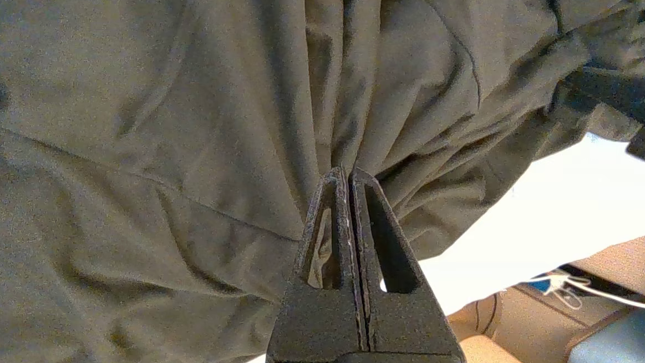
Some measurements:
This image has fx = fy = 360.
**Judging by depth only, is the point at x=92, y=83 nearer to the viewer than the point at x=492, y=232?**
yes

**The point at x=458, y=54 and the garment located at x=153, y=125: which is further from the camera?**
the point at x=458, y=54

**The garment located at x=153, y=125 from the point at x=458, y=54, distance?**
0.160 metres

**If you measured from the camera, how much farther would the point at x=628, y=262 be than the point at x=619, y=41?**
0.688 metres

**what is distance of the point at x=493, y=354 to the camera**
1.104 metres

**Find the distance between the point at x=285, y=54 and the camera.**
0.160 metres

